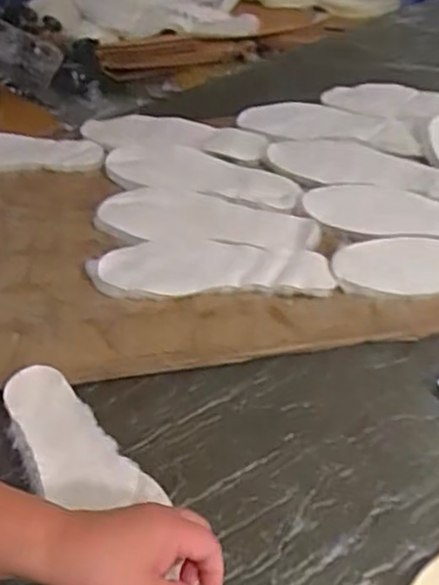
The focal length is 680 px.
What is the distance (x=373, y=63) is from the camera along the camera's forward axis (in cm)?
114.7

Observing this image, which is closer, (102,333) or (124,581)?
(124,581)

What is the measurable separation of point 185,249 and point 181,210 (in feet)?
0.241

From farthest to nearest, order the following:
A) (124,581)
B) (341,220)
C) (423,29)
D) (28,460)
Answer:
(423,29)
(341,220)
(28,460)
(124,581)

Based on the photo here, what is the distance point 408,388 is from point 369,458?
9.1cm

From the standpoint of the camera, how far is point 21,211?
0.866m

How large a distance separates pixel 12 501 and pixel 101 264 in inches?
15.11

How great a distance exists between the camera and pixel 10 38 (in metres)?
1.112

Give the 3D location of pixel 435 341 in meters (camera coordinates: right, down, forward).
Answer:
(0.226, 0.052, 0.729)

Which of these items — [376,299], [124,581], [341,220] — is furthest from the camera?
[341,220]

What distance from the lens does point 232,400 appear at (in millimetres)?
677

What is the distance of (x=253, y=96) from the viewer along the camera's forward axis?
3.710 ft

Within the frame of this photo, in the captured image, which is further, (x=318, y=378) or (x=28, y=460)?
(x=318, y=378)

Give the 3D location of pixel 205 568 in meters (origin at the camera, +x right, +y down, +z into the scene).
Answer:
(-0.010, 0.191, 0.471)

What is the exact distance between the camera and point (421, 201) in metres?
0.863

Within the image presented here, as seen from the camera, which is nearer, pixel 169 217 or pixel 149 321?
pixel 149 321

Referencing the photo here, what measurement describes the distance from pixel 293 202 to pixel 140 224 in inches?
7.67

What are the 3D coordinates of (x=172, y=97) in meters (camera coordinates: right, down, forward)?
(-0.083, -0.345, 1.194)

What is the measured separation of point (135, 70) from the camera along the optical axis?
43.72 inches

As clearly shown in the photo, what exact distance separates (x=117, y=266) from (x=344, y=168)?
0.336 m

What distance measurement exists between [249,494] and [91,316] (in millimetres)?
269

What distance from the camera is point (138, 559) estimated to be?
43.0 centimetres

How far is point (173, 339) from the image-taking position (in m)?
0.720
